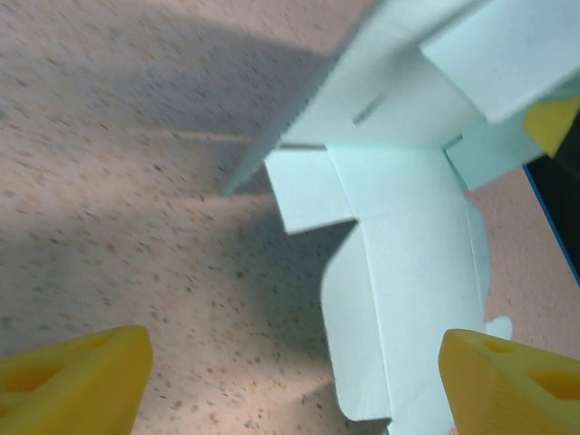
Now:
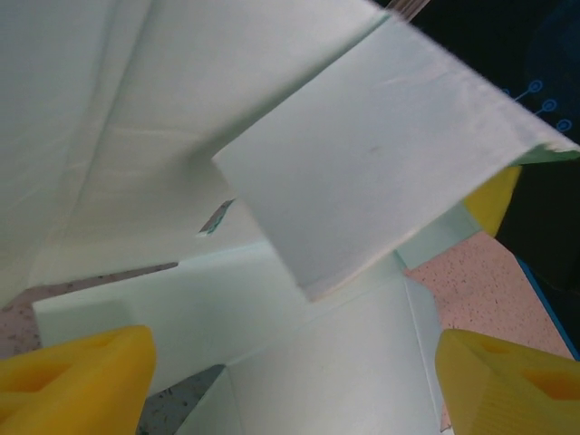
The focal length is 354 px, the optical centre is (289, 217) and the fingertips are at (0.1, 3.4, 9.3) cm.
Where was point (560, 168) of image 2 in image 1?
out of view
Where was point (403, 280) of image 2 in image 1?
[463, 199]
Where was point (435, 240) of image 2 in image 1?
[493, 164]
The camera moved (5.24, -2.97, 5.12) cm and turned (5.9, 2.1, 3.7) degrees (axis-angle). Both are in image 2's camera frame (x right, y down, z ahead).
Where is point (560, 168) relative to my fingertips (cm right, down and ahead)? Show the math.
Same point in image 1: out of view, so can't triangulate
Depth ≈ 14.4 cm
Right of the camera ≈ 11.2 cm
Down from the camera ≈ -2.0 cm
From the fingertips = (right, down, depth) − fingertips = (11.2, -2.0, 14.4) − (0.1, 3.4, 9.3) = (11.1, -5.4, 5.1) cm
Between the fingers? no
